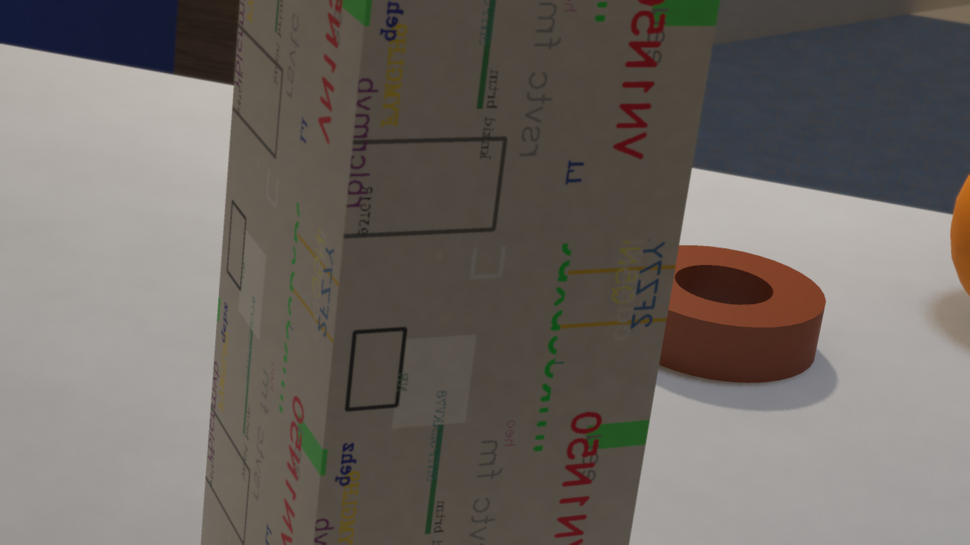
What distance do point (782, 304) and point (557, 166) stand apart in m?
0.265

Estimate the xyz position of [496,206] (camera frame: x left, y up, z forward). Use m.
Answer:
(-0.002, 0.013, 0.376)

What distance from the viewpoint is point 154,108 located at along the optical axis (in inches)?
31.18

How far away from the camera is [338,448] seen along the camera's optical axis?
384 mm

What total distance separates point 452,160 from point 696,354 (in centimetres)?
26.0

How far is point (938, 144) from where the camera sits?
13.125 feet

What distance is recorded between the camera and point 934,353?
2.150 ft

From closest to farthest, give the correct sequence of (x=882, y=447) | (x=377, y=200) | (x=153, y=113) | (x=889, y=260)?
(x=377, y=200) < (x=882, y=447) < (x=889, y=260) < (x=153, y=113)

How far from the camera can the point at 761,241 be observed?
733mm

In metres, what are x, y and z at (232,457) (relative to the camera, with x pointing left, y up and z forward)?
(0.056, -0.041, 0.440)

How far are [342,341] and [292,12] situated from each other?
2.59 inches

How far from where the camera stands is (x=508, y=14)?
1.184 ft

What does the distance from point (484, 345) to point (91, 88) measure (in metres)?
0.456

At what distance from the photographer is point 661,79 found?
1.245 feet

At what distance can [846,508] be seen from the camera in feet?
1.798

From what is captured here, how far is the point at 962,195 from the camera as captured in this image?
671mm

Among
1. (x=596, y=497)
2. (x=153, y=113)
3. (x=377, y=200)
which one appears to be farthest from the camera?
(x=153, y=113)

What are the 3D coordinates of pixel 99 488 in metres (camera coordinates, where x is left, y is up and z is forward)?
(0.099, -0.056, 0.510)

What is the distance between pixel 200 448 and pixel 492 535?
0.151 metres

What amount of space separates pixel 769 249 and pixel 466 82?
381 millimetres

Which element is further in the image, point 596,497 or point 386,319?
point 596,497

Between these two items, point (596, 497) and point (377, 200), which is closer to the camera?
point (377, 200)
